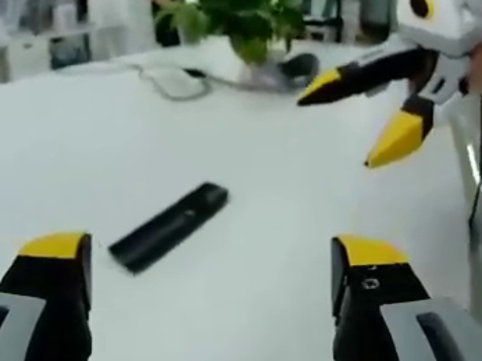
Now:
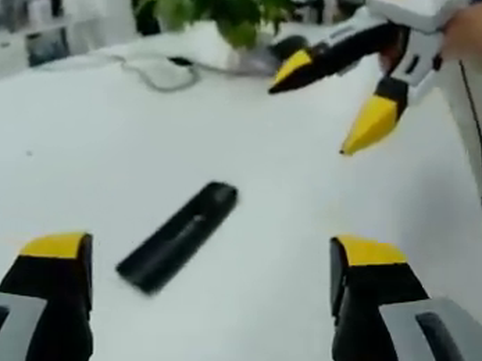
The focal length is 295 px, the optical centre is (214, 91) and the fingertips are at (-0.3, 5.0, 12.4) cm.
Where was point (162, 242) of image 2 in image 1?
[154, 230]
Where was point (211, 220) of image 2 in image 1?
[201, 215]
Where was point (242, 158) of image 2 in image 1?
[246, 169]
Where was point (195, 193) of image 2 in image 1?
[189, 191]
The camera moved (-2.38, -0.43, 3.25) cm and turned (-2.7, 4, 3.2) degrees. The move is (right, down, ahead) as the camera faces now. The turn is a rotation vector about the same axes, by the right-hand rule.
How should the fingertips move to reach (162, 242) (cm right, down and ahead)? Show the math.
Match in image 1: (154, 230)
Lens distortion: large, but it has little effect on this depth
Corrected for the turn = (154, 230) rotated by (2.7, -4, -3.2) degrees = (141, 219)
Shift in y = 219 − 242 = -23 px
Pixels from centre = 219 − 91 = 128 px
Depth = (focal length × move down − pixels from centre × move ahead) / shift = (295 × (-0.43) − 128 × 3.25) / (-23) = (-126.85 − 416) / (-23) = -542.85 / (-23) = 23.6 cm
Right of the camera ≈ -4.7 cm
Down from the camera ≈ 13.5 cm
Offset = (right, down, depth) − fingertips = (-4.7, 13.5, 23.6) − (-0.3, 5.0, 12.4) = (-4.4, 8.5, 11.2) cm
Would the fingertips close on that exact spot? no
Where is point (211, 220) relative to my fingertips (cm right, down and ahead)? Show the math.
Match in image 1: (201, 215)
Lens distortion: small
Corrected for the turn = (201, 215) rotated by (2.7, -4, -3.2) degrees = (187, 201)
Shift in x = 187 − 211 = -24 px
Pixels from centre = 187 − 214 = -27 px
Depth = (focal length × move right − pixels from centre × move ahead) / shift = (295 × (-2.38) − (-27) × 3.25) / (-24) = (-702.1 − (-87.75)) / (-24) = -614.35 / (-24) = 25.6 cm
Right of the camera ≈ -0.3 cm
Down from the camera ≈ 12.0 cm
Offset = (right, down, depth) − fingertips = (-0.3, 12.0, 25.6) − (-0.3, 5.0, 12.4) = (0.0, 7.0, 13.2) cm
Would the fingertips close on that exact spot? no
